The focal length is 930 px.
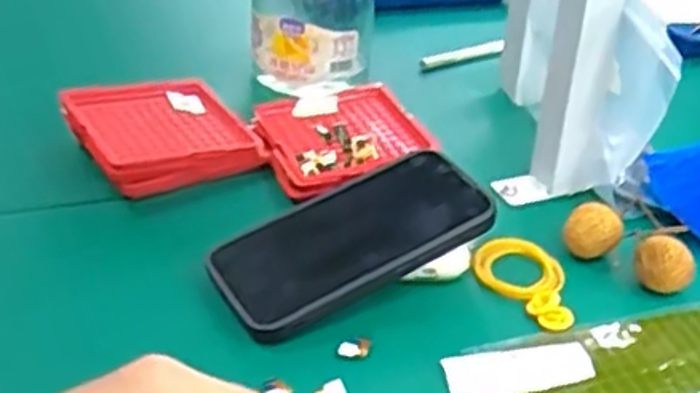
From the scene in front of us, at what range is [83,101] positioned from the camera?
64.1 centimetres

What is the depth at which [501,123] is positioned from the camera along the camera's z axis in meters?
0.757

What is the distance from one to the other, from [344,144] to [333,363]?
19.1cm

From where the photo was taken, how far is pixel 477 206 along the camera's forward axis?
543 mm

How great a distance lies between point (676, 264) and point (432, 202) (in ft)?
0.497

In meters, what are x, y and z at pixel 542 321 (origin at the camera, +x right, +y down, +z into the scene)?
(0.110, 0.072, 0.525)

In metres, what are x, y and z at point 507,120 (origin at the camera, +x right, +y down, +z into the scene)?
(0.129, -0.062, 0.758)

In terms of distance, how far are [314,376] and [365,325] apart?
5.0 cm

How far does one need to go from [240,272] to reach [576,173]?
0.811ft

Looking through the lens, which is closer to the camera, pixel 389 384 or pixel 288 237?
pixel 389 384

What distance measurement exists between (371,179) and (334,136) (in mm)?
76

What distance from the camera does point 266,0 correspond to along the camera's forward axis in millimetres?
733

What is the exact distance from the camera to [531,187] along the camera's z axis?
2.103ft

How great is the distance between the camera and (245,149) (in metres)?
0.622

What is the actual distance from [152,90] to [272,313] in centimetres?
24.2

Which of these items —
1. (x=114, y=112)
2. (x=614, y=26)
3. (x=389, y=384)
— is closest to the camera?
(x=389, y=384)

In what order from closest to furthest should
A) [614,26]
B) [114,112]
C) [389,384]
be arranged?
[389,384], [614,26], [114,112]

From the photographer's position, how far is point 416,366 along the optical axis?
49.2cm

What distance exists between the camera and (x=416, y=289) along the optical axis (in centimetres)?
54.6

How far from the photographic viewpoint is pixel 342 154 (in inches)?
24.73

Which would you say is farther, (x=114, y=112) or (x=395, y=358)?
(x=114, y=112)

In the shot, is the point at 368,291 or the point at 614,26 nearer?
the point at 368,291

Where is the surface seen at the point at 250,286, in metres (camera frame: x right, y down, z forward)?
(-0.054, 0.050, 0.522)
